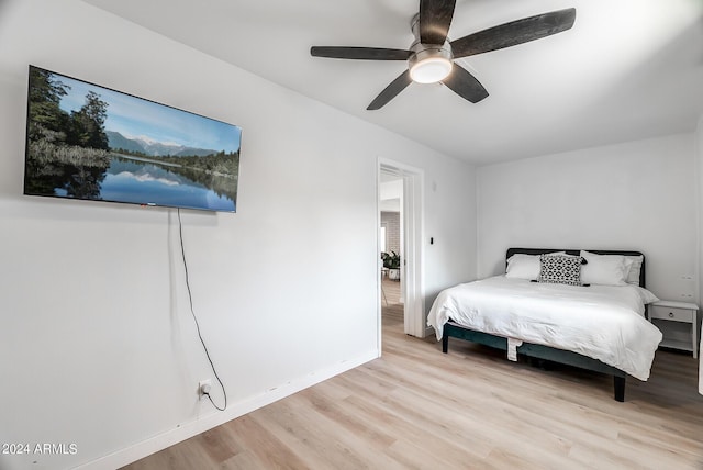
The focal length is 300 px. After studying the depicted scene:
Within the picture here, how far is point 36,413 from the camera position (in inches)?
57.1

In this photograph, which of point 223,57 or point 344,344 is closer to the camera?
point 223,57

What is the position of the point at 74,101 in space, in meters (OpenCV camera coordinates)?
(-1.30, -0.62, 1.42)

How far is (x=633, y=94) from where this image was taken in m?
2.54

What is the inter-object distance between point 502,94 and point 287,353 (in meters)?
2.79

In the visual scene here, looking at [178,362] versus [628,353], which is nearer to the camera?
[178,362]

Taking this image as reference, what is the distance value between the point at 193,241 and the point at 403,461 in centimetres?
183

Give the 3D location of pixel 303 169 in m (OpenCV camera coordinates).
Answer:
(-0.41, -0.56, 2.58)

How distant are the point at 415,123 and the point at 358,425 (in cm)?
279

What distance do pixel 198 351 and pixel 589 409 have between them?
9.28ft

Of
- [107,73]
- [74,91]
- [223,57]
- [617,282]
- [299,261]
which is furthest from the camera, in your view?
[617,282]

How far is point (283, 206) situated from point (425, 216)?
213cm

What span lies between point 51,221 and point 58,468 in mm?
1224

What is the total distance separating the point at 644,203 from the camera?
3748 mm

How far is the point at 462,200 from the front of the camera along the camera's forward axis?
476 cm

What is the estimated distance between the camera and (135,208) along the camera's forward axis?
1757 millimetres

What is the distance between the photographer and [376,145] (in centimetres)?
327

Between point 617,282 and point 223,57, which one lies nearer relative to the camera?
point 223,57

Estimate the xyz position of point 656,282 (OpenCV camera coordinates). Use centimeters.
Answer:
(370, 58, 367)

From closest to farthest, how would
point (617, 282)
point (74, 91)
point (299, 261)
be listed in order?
point (74, 91) < point (299, 261) < point (617, 282)

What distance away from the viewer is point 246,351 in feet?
7.24

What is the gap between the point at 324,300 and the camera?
2.76 metres

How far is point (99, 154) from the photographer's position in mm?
1521
